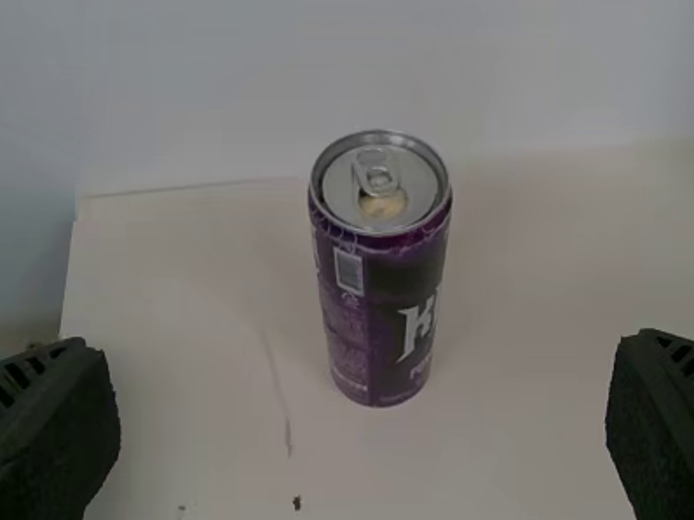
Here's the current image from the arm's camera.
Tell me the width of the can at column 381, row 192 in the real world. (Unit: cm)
5 cm
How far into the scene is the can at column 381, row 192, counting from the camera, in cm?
26 cm
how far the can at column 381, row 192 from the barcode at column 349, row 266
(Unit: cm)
3 cm
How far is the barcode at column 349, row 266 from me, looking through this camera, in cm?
26 cm
